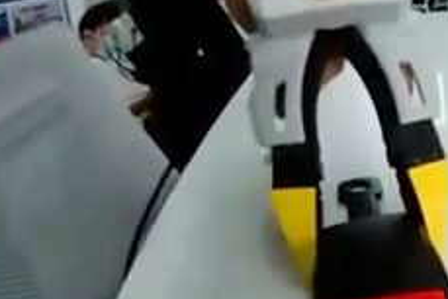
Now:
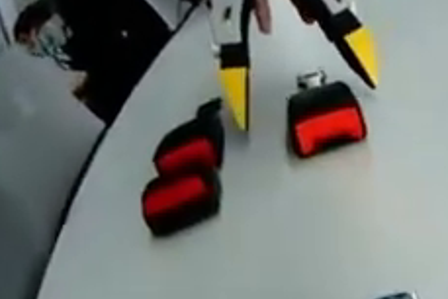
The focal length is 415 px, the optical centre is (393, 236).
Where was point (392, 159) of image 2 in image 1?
out of view
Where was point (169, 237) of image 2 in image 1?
out of view
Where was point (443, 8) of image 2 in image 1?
out of view
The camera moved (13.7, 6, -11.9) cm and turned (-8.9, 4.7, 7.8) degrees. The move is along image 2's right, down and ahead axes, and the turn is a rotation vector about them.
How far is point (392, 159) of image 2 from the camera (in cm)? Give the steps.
In image 1: out of view, so can't triangulate
Depth by eye ≈ 25.7 cm
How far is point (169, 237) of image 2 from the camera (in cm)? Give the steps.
In image 1: out of view, so can't triangulate
Depth by eye ≈ 23.7 cm
